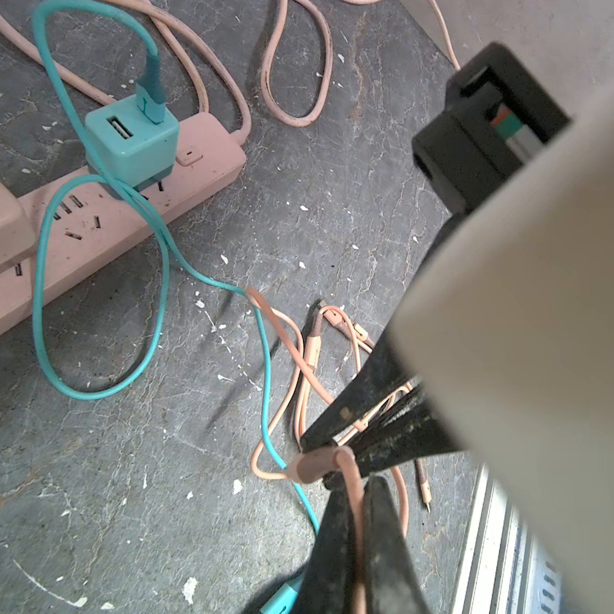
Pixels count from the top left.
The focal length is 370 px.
left/right shift for the teal charger near (135, 145):
Left: 11 cm.
forward reach from the jaw tips to the teal charger near (135, 145):
14 cm.
the teal charger near (135, 145) vert. offset from the tool axis, wrist cam:
Up: 7 cm.
